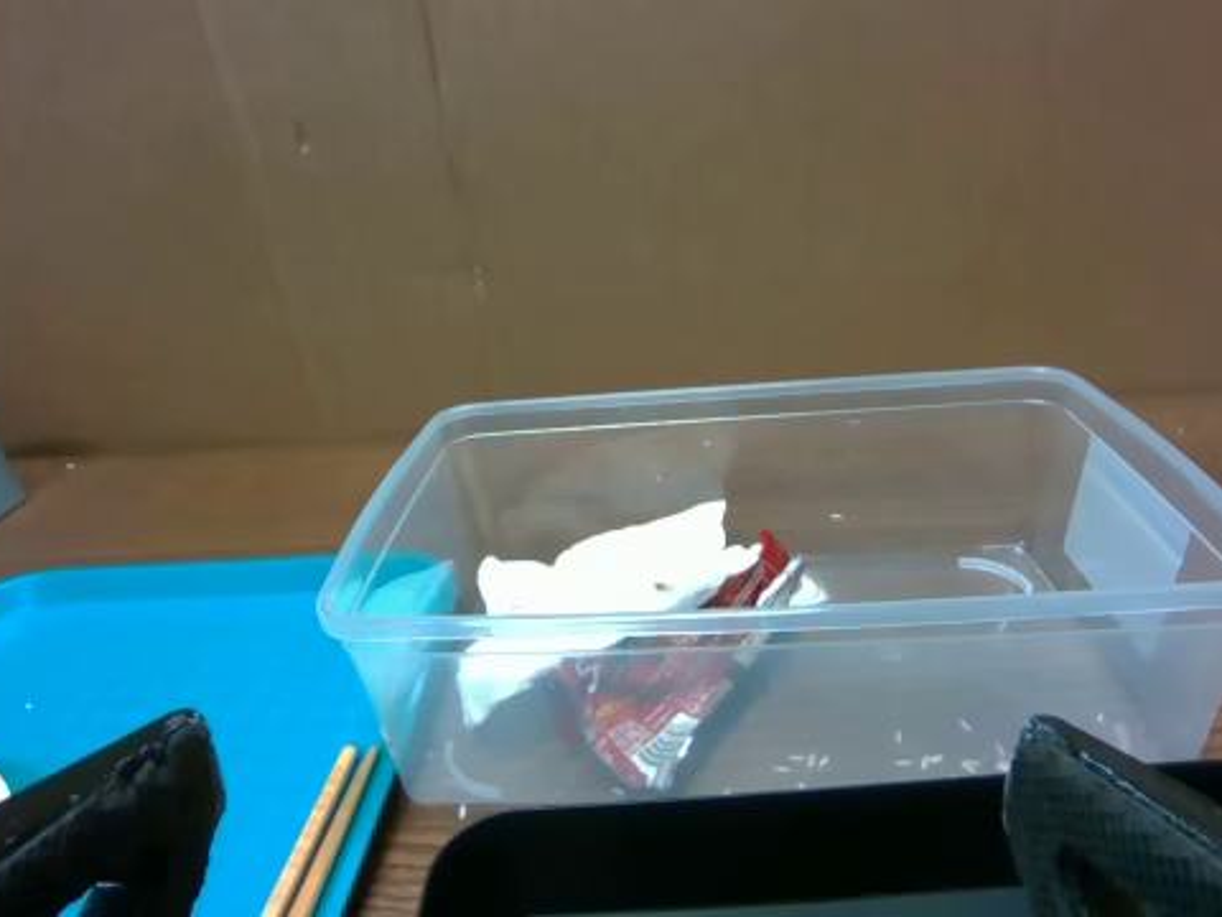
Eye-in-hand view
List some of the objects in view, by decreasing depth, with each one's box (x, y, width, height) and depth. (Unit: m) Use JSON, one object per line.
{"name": "white cloth", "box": [456, 499, 305, 230], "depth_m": 0.408}
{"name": "wooden chopstick", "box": [288, 746, 91, 171], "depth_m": 0.311}
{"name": "wooden chopstick", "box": [262, 746, 94, 171], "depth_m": 0.308}
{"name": "red snack bag", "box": [555, 532, 247, 258], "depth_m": 0.292}

